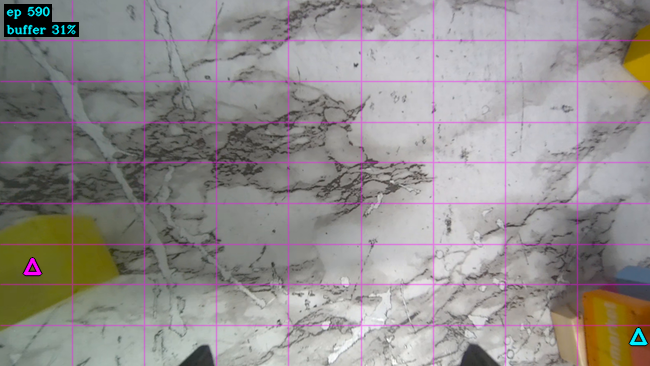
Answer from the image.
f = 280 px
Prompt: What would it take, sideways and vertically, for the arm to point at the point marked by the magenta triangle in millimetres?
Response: 108 mm left, 24 mm up

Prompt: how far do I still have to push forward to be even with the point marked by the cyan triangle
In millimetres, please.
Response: Around 36 mm

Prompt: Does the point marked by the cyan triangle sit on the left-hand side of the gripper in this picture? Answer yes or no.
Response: No

